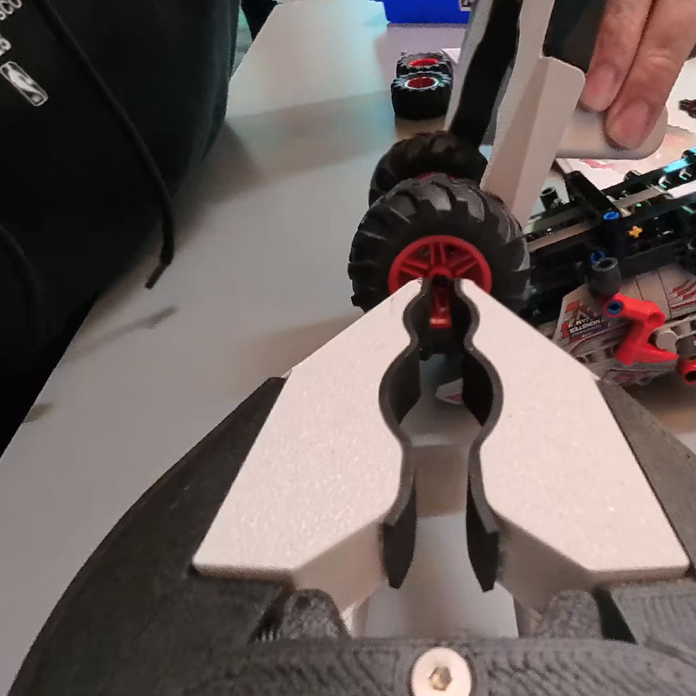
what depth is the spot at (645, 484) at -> About 0.068 meters from the camera.
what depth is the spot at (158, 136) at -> About 0.334 meters from the camera.
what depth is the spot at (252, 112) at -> About 0.513 meters from the camera.
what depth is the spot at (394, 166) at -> About 0.206 meters from the camera.
